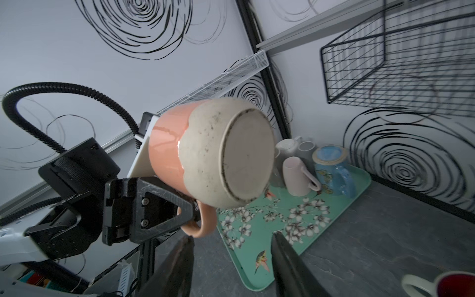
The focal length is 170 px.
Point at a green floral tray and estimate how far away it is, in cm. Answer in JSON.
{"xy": [300, 217], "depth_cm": 47.5}
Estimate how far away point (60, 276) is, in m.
0.585
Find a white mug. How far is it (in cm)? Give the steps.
Location: (300, 182)
Opposite edges: (293, 156), (306, 194)
Size in pixels = sqrt((306 - 293)^2 + (194 - 156)^2) = 40 px
Real size ≈ 11.8 cm
Distance = focal length * real size / size in pixels = 170 * 11.8 / 40 = 50.2 cm
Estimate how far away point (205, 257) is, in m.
0.516
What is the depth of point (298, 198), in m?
0.523
